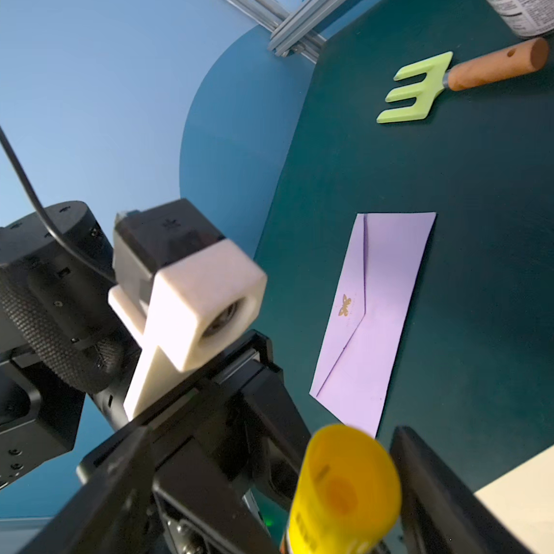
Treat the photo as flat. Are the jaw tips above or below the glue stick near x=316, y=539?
above
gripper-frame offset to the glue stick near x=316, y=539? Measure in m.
0.008 right / 0.006 down / 0.018 back
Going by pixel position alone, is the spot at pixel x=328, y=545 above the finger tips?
no
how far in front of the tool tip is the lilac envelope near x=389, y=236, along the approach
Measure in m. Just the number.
0.274
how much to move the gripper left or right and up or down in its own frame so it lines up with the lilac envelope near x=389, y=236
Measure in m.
0.133 right / 0.047 down
